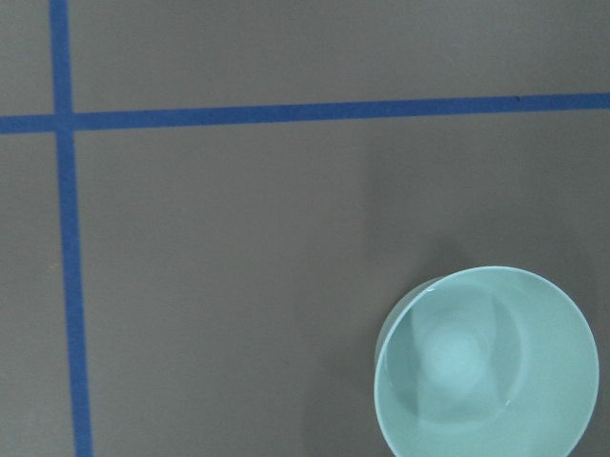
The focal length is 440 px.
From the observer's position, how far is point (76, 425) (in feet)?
0.824

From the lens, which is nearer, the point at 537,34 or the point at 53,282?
the point at 53,282

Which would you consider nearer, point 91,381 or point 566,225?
point 91,381

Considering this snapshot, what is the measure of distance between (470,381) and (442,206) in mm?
105

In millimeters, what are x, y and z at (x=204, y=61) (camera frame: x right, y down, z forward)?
(-57, -95, 249)

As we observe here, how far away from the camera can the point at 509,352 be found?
0.858 ft

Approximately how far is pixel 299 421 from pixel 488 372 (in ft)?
0.379

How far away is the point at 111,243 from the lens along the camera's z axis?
249 mm

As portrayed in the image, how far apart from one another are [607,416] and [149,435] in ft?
0.926

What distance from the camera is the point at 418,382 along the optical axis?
10.21 inches

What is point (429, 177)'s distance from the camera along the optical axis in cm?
26.4

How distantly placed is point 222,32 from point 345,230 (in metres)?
0.133

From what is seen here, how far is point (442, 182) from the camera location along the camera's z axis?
26.5 centimetres

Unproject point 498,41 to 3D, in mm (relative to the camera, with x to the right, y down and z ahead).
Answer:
(116, -113, 264)

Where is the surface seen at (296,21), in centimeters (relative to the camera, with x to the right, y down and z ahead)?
(-0.5, -12.0, 25.3)

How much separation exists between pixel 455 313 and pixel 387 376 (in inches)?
2.15

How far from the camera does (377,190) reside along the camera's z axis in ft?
0.857

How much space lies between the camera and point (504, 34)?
265 millimetres

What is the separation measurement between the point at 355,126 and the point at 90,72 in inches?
5.94

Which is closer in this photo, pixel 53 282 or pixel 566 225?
pixel 53 282

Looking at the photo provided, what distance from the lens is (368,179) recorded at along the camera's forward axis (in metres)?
0.260
